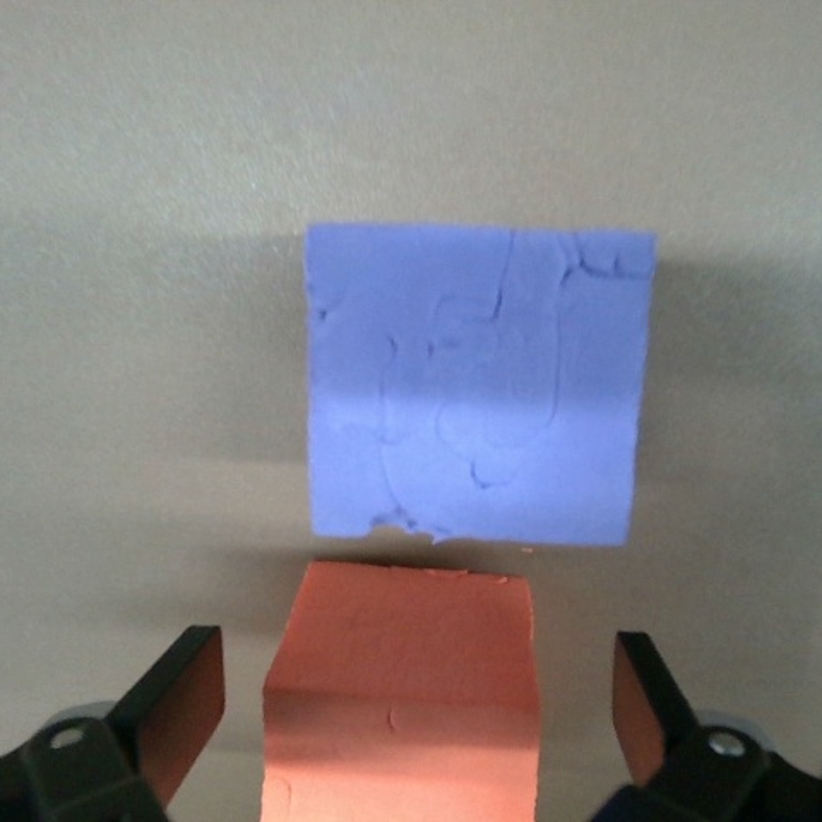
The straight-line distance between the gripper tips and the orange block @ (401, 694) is 2.7 centimetres.
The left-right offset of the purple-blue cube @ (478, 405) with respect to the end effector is 1.4 centimetres right.
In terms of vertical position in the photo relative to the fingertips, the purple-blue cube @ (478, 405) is further up.
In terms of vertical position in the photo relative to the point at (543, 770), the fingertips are further up.
